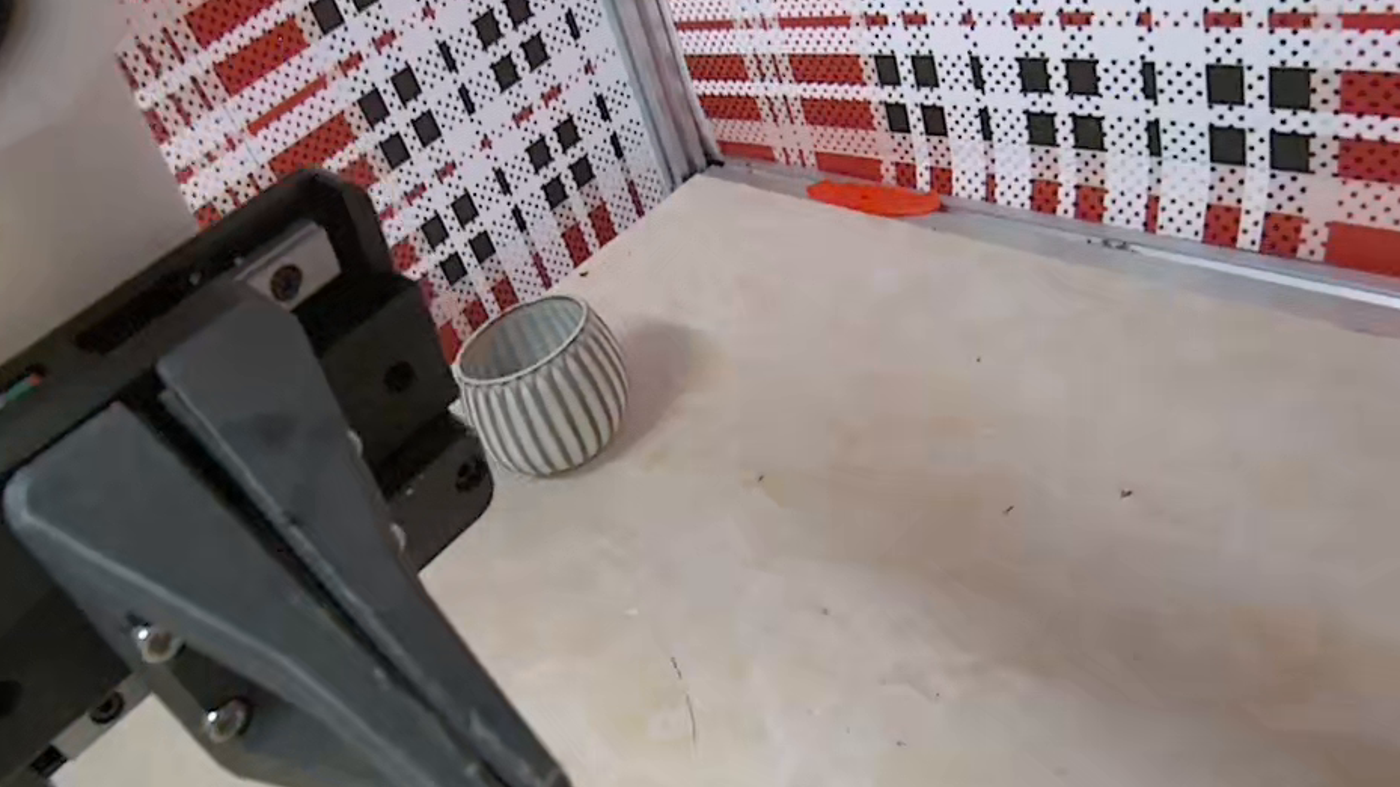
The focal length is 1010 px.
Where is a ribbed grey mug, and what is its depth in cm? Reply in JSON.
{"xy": [541, 368], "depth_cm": 57.2}
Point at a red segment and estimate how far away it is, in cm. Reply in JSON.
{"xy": [1366, 249], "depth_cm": 51.2}
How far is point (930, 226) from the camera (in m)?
0.669
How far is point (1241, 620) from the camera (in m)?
0.385
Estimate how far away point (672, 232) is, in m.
0.787
